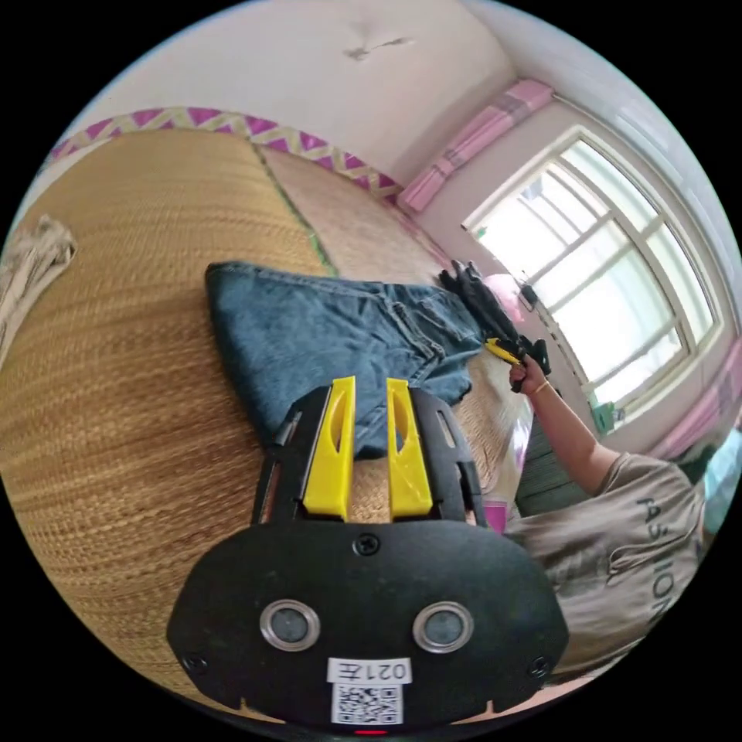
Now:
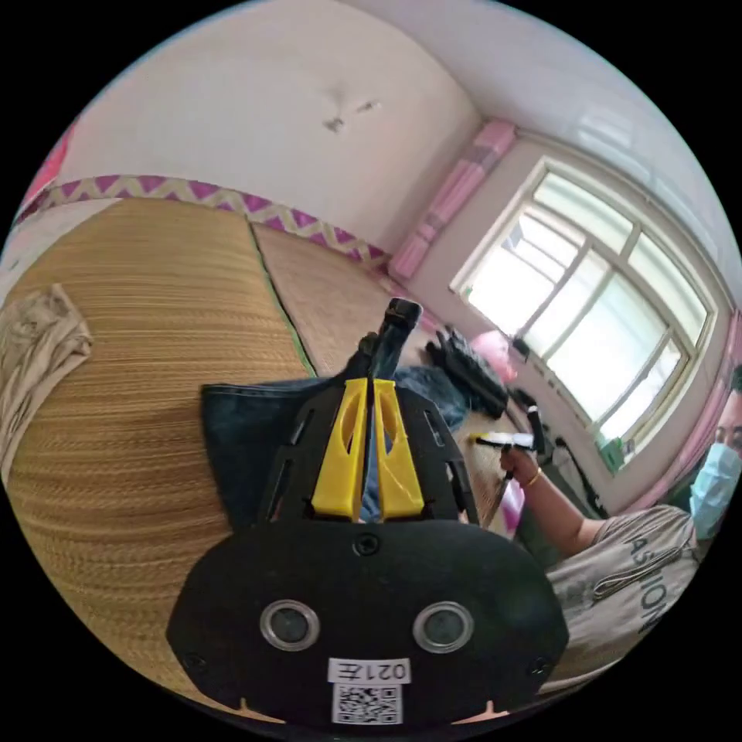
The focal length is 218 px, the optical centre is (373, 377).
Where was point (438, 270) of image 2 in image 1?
[452, 207]
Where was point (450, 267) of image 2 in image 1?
[466, 205]
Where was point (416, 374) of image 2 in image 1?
[437, 295]
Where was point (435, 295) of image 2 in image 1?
[446, 231]
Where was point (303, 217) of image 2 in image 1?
[311, 140]
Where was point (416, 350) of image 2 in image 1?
[431, 276]
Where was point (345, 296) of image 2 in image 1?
[358, 215]
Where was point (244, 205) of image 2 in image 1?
[247, 127]
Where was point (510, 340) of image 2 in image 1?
[520, 286]
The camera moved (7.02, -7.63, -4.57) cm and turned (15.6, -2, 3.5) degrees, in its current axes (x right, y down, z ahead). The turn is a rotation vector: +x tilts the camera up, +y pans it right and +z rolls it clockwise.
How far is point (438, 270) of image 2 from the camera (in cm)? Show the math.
Same point in image 1: (452, 207)
Lens distortion: too large to triangulate
Depth ≈ 211.3 cm
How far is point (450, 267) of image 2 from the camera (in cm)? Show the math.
Same point in image 1: (466, 205)
Lens distortion: too large to triangulate
Depth ≈ 202.1 cm
